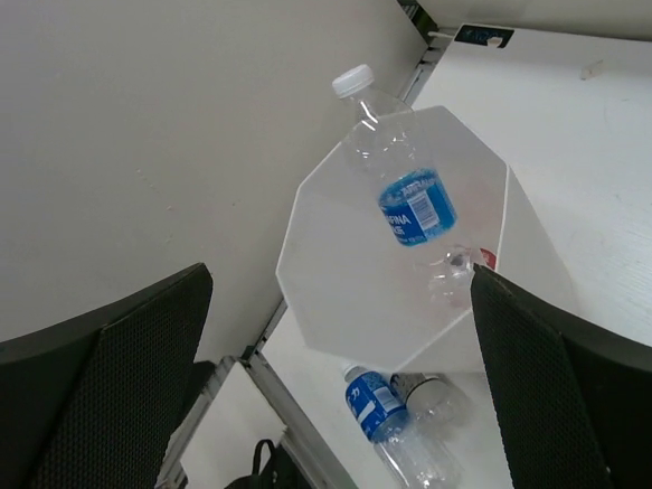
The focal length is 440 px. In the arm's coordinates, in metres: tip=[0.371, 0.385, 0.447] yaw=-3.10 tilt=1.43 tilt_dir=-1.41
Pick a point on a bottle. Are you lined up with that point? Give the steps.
Bottle: at (384, 144)
Going straight down, the gripper lands at: (616, 400)
Error right in the image ≈ -0.084 m
Error up in the image ≈ 0.194 m
Image right, in the arm's axes = (cos(yaw), sin(yaw)) = (cos(-3.10), sin(-3.10)) = (-0.999, -0.042)
Image up, in the arm's axes = (-sin(yaw), cos(yaw)) = (0.042, -0.999)
Move = error right × image right + error up × image up = -0.084 × (-0.999, -0.042) + 0.194 × (0.042, -0.999) = (0.092, -0.190) m
Target = tip + move = (0.371, 0.385) + (0.092, -0.190) = (0.463, 0.195) m
Length of the move = √(0.092² + (-0.190)²) = 0.211 m
Lined up (within 0.02 m)? 0.211 ≥ 0.02, so no
